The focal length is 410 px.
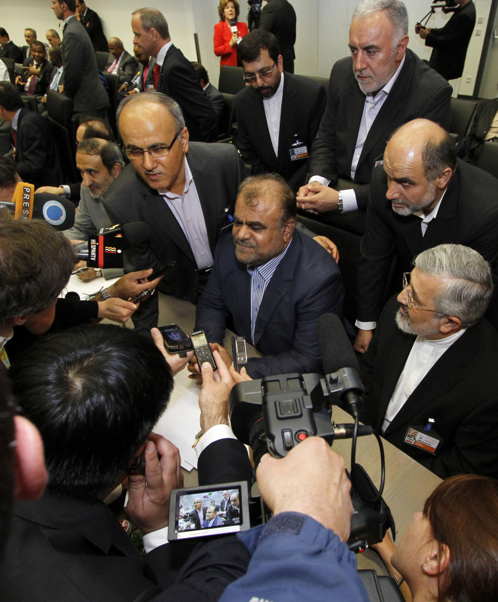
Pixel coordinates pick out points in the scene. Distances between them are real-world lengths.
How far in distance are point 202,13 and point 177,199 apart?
610 centimetres

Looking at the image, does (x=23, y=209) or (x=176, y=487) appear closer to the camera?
(x=176, y=487)

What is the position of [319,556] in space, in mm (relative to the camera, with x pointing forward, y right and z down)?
(577, 101, 364)

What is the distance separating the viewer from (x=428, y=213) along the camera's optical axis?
6.30 ft

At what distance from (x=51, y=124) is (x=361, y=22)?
3641 mm

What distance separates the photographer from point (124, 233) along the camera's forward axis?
5.67 feet

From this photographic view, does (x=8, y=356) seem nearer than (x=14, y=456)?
No

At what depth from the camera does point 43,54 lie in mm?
6355

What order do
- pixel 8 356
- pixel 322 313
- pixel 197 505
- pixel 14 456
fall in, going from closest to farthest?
1. pixel 14 456
2. pixel 197 505
3. pixel 8 356
4. pixel 322 313

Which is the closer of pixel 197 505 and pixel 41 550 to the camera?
pixel 41 550

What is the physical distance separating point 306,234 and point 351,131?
0.78m

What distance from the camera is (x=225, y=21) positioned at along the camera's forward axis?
221 inches

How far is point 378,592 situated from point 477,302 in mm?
1122

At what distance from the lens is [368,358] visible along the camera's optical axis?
6.47 feet

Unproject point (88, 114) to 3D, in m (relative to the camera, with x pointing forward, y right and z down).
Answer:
(4.42, -1.75, -2.03)

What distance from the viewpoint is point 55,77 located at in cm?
543

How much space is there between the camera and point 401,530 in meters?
1.11

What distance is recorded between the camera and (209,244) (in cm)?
232

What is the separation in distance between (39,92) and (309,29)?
469cm

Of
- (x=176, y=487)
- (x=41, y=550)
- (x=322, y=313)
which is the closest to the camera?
(x=41, y=550)

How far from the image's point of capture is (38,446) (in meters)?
0.42

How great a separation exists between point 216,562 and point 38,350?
0.56m

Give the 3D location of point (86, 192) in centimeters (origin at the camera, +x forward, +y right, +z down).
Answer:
(275, -110, -74)
